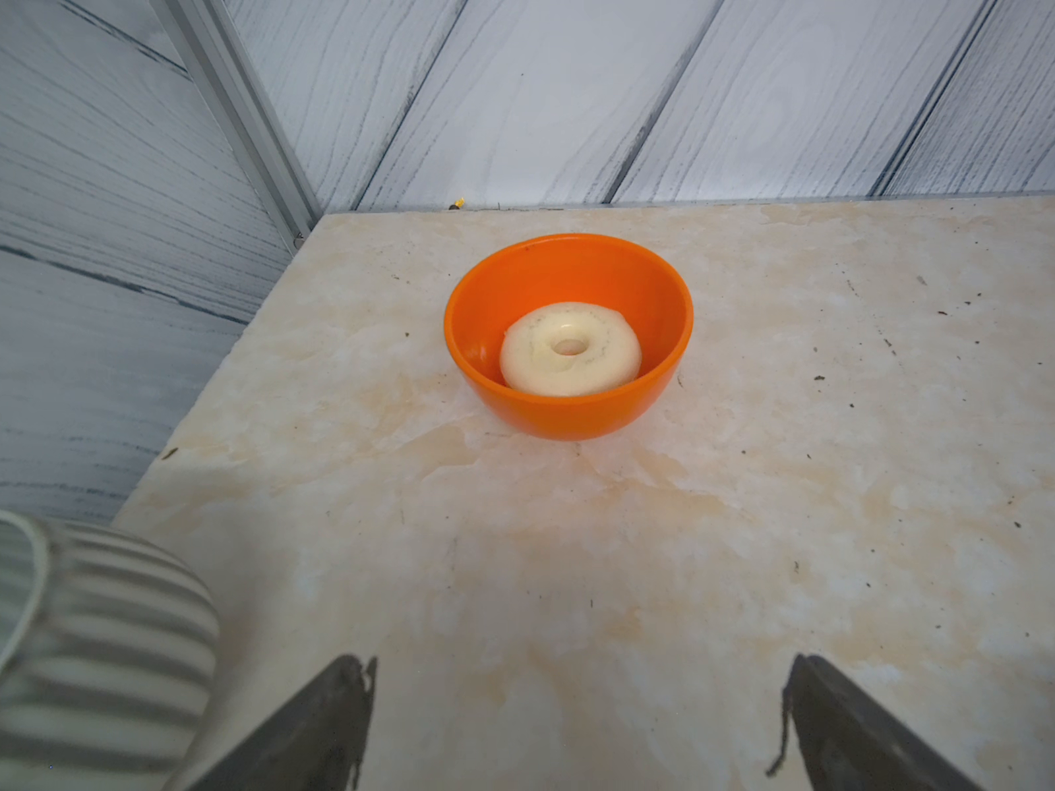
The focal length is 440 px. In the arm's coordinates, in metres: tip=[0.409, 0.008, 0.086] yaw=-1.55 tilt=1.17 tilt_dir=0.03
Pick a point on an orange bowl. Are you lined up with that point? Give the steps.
Orange bowl: at (565, 267)
Where the gripper would land if lowered vertically: (573, 723)
Offset right in the image ≈ 0.001 m
Offset up in the image ≈ 0.180 m
Image right, in the arm's axes = (cos(yaw), sin(yaw)) = (cos(-1.55), sin(-1.55)) = (0.021, -1.000)
Image up, in the arm's axes = (-sin(yaw), cos(yaw)) = (1.000, 0.021)
Move = offset right × image right + offset up × image up = 0.001 × (0.021, -1.000) + 0.180 × (1.000, 0.021) = (0.180, 0.003) m
New position = tip + move = (0.409, 0.008) + (0.180, 0.003) = (0.589, 0.011) m
Distance to move = √(0.180² + 0.003²) = 0.180 m
Lined up (within 0.02 m)? 0.180 ≥ 0.02, so no
